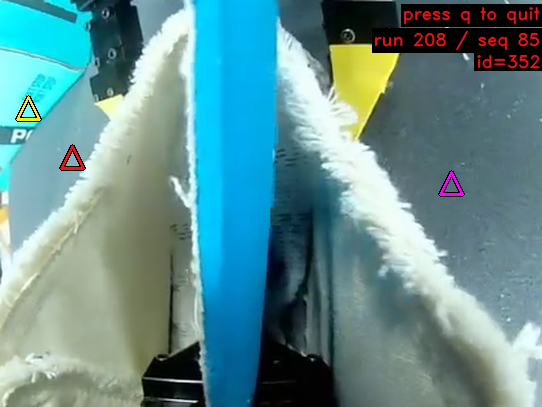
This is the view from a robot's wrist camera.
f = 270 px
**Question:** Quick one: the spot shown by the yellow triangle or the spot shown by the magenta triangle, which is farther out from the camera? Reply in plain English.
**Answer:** Of the spot shown by the magenta triangle and the spot shown by the yellow triangle, the more distant from the viewpoint is the spot shown by the yellow triangle.

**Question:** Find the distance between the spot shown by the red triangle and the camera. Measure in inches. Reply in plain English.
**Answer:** The spot shown by the red triangle appears at a camera distance of 6.5in.

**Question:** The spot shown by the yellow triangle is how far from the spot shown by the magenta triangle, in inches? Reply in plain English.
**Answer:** Between the spot shown by the magenta triangle and the spot shown by the yellow triangle, the distance is 13.4in.

